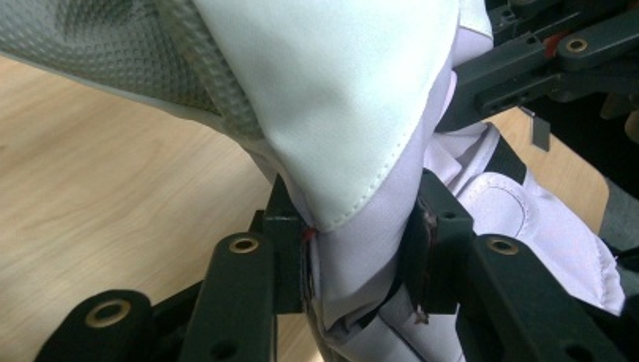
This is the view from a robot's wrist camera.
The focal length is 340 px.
What's the distance from my viewpoint to the grey dimpled palm fabric at [87, 45]?
8.5cm
Range to the point at [236, 48]?
6.1cm
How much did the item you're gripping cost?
I can't tell its cost from the photo.
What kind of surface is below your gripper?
It's a light brown surface with a wood-grain look.
Give me the depth of the point at [350, 106].
6.6cm
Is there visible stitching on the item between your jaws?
Yes, there is.
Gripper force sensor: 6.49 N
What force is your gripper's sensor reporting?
6.49 N
